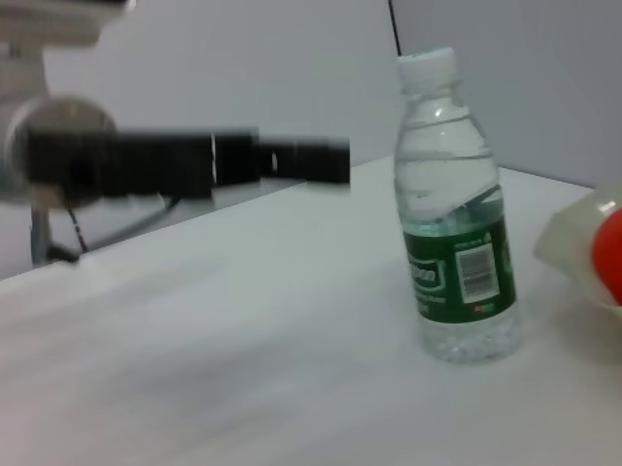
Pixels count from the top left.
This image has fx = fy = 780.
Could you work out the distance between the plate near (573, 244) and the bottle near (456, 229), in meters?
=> About 0.095 m.
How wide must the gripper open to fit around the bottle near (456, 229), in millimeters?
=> The bottle near (456, 229): about 57 mm.
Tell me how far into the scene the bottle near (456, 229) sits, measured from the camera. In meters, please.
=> The depth is 0.426 m.
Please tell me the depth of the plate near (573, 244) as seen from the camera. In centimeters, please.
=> 47.9 cm or so.
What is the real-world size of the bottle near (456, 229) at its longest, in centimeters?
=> 17.6 cm end to end.
